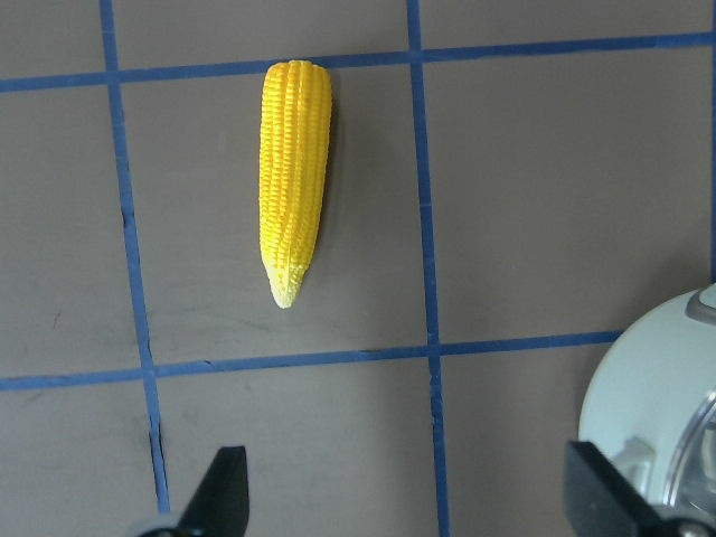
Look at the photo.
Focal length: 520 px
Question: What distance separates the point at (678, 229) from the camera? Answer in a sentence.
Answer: Relative to the camera, the point at (678, 229) sits at a depth of 42.6 centimeters.

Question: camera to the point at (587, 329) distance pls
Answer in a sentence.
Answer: The point at (587, 329) lies at roughly 43.4 centimeters from the camera.

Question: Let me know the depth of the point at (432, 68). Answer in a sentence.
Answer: Seen from the camera, the point at (432, 68) lies at a depth of 40.9 centimeters.

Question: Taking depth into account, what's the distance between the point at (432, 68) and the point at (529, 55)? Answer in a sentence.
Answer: As the crow flies, the point at (432, 68) to the point at (529, 55) is 7.8 centimeters.

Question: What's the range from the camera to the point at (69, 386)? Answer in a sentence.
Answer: Relative to the camera, the point at (69, 386) sits at a depth of 43.3 centimeters.

